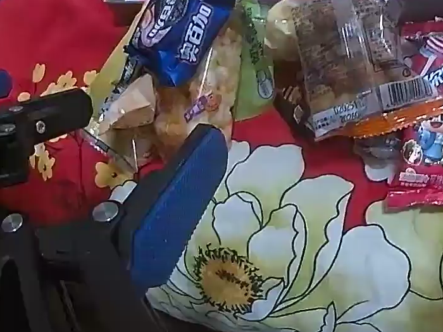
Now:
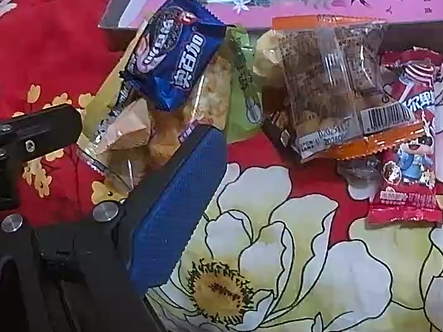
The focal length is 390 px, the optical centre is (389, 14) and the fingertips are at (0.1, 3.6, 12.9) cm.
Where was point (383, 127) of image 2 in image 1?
[404, 103]
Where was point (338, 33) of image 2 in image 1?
[356, 1]
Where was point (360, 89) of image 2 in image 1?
[379, 61]
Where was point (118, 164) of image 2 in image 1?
[122, 144]
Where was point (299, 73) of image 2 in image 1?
[314, 44]
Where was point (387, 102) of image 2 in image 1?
[408, 76]
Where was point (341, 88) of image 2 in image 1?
[358, 60]
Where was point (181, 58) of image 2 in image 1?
[187, 30]
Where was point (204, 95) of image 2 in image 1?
[212, 69]
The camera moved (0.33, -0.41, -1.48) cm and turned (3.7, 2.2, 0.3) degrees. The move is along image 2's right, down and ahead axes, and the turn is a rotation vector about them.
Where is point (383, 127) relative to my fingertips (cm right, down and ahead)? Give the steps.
Same point in image 1: (404, 103)
Lens distortion: small
Without the rotation = (404, 103) rotated by (-3.7, -2.2, -0.3) degrees = (390, 130)
Disparity in x = 390 − 383 = 7 px, too small to triangulate
Estimated depth ≈ 20.1 cm
Right of the camera ≈ -0.3 cm
Down from the camera ≈ 6.0 cm
Offset = (right, down, depth) − fingertips = (-0.3, 6.0, 20.1) − (0.1, 3.6, 12.9) = (-0.4, 2.4, 7.2) cm
Would the fingertips close on that exact spot? no
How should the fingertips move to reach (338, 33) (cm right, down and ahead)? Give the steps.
Same point in image 1: (356, 1)
Lens distortion: small
Without the rotation = (356, 1) rotated by (-3.7, -2.2, -0.3) degrees = (341, 26)
Disparity in y = 26 − 33 = -7 px, too small to triangulate
Estimated depth ≈ 21.5 cm
Right of the camera = (x − centre x) × depth / focal length = (338 − 389) × 21.5 / 390 = -2.8 cm
Down from the camera = (y − centre y) × depth / focal length = (33 − 14) × 21.5 / 390 = 1.0 cm
Offset = (right, down, depth) − fingertips = (-2.8, 1.0, 21.5) − (0.1, 3.6, 12.9) = (-2.9, -2.6, 8.6) cm
Would the fingertips close on that exact spot? no
